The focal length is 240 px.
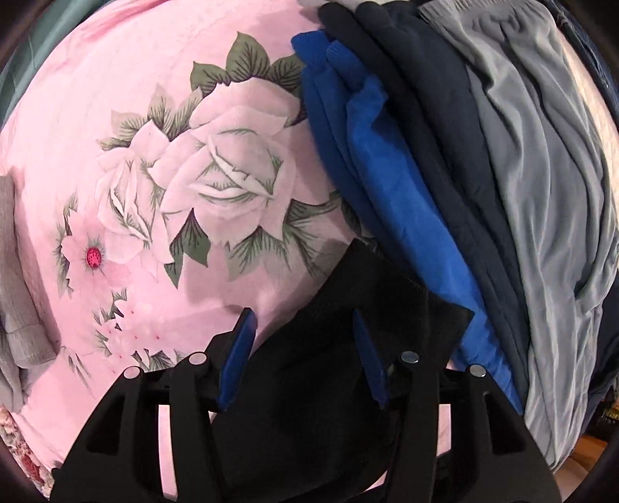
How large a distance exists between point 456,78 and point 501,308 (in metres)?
0.122

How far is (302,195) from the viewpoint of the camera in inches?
4.08

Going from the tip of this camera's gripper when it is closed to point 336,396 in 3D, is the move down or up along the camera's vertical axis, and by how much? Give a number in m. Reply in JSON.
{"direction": "down", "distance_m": 0.034}

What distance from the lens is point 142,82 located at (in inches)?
3.48

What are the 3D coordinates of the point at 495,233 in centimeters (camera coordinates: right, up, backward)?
(9.7, 1.0, -9.5)

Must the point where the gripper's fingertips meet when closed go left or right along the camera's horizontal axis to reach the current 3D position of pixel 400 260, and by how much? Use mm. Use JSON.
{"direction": "right", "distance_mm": 44}

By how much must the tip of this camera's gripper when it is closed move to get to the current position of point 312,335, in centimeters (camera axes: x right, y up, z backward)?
(0.1, -0.2, 2.4)

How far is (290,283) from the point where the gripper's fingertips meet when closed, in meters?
0.036

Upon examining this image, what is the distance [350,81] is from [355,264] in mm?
88

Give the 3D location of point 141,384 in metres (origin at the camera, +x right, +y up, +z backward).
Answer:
(-0.054, -0.043, -0.055)

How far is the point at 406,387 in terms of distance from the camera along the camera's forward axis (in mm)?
60

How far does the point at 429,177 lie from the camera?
0.094 m

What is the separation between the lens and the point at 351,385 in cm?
10.2

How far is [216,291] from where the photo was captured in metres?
0.100

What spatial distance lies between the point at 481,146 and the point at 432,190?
0.117ft

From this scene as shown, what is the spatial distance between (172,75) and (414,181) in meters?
0.142

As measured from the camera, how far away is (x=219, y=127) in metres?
0.098

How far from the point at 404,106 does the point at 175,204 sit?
0.114 metres

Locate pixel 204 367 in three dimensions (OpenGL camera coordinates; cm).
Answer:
(-3.4, -3.7, -6.6)

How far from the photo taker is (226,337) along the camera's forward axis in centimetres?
8.4

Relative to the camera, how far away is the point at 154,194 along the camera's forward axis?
0.095 metres

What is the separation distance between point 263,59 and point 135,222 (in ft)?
0.361
